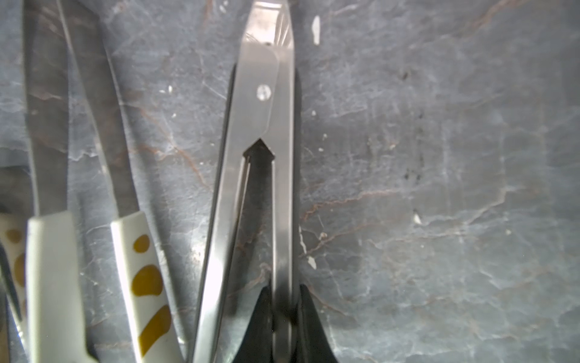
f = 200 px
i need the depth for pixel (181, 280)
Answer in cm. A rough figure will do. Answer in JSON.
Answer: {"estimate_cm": 10}
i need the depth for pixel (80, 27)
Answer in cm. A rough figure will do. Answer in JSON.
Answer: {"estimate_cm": 8}
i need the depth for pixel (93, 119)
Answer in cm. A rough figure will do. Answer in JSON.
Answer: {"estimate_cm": 8}
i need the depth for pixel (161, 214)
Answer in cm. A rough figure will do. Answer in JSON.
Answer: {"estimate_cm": 9}
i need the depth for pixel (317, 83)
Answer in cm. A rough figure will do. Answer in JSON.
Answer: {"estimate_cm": 8}
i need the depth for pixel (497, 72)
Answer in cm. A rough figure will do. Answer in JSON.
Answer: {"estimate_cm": 8}
